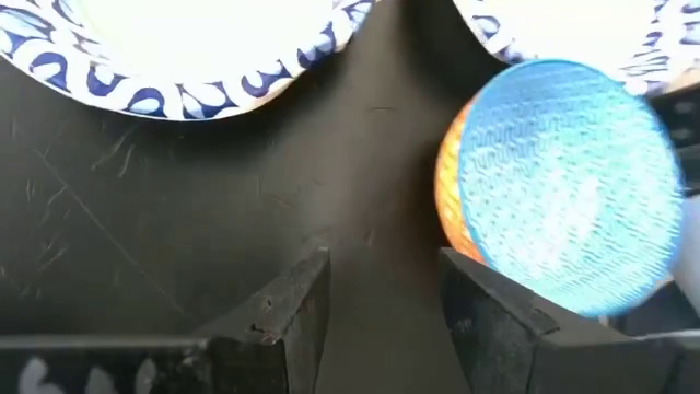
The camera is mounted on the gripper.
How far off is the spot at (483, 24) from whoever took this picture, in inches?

7.1 in

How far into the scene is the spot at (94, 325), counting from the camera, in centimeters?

16.4 cm

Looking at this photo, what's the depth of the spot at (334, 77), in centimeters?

20.4 cm

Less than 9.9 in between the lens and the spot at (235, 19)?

yep

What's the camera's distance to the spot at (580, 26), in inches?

9.5 in

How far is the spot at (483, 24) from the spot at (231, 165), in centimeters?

15.0 cm

